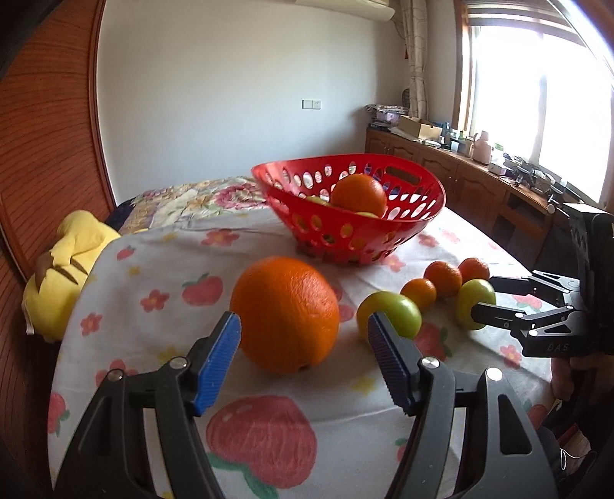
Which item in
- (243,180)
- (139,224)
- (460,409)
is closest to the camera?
(460,409)

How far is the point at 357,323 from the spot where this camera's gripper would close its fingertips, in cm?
8.1

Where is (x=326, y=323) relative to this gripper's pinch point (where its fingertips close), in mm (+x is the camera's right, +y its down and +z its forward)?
(13, 8, 11)

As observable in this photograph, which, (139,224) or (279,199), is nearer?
(279,199)

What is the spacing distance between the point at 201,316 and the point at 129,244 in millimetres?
218

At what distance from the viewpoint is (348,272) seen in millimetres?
270

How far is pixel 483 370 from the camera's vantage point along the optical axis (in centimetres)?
15.5

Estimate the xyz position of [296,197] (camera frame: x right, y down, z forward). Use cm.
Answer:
(-0.8, -4.6, 18.9)

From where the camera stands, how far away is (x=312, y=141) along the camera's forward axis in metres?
2.010

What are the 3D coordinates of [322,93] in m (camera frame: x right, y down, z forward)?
(0.153, -1.429, 1.747)

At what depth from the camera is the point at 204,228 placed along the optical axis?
342mm

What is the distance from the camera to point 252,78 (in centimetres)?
150.7

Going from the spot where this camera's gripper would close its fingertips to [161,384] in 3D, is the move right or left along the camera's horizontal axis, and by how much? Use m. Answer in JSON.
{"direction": "left", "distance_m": 0.048}

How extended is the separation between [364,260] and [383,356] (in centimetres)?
17.8

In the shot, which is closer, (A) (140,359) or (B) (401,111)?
(A) (140,359)

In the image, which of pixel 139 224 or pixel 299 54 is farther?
pixel 299 54

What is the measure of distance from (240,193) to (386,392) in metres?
1.127

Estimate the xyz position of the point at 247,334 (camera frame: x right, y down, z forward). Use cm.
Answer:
(-3.6, 5.0, 13.7)

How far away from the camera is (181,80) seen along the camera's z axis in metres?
1.314

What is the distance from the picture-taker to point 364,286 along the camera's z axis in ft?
0.830

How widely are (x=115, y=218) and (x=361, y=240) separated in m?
1.165

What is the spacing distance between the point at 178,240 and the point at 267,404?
265 millimetres

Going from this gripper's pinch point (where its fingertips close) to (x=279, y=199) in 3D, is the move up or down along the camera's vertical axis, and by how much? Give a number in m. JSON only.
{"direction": "up", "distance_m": 0.084}

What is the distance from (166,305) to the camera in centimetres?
21.6

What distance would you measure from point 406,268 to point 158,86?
2.146 meters

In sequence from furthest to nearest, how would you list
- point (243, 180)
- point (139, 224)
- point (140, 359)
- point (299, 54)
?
1. point (299, 54)
2. point (243, 180)
3. point (139, 224)
4. point (140, 359)

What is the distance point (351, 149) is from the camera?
2.158m
